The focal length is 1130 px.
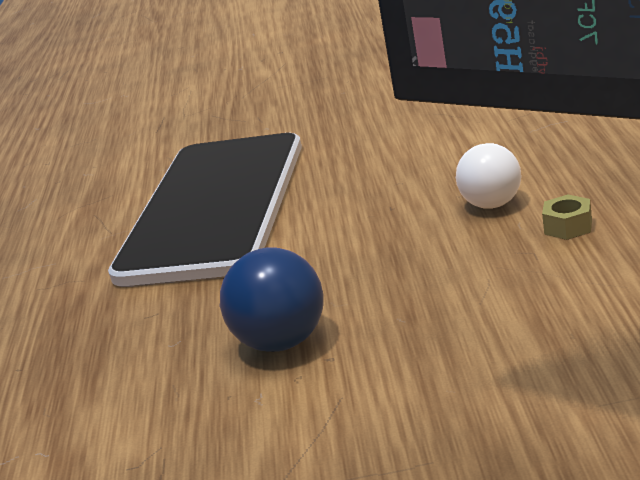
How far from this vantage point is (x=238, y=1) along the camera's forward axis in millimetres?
913

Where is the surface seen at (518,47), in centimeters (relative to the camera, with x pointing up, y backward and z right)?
(5.2, -30.4, 5.4)

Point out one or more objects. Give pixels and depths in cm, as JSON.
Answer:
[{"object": "nut", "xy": [567, 217], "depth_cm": 46.5}]

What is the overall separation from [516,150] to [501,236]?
8.8cm

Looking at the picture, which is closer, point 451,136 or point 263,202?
point 263,202

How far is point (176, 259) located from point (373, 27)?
0.335 meters

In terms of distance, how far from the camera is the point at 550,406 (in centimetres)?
37.3

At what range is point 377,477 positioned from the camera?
1.175ft

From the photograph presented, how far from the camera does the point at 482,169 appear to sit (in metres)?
0.490

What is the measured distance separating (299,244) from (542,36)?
0.231 meters

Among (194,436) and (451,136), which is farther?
(451,136)

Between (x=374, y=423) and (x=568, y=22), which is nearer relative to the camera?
(x=568, y=22)

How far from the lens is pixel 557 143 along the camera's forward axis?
21.87 inches

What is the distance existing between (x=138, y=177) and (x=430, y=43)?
32.6 cm

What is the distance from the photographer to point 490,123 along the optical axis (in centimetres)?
59.3

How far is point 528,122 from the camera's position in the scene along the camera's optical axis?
23.03 inches

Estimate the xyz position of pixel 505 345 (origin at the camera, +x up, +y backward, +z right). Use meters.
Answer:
(-0.038, -0.410, 0.068)

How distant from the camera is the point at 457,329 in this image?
0.425 metres
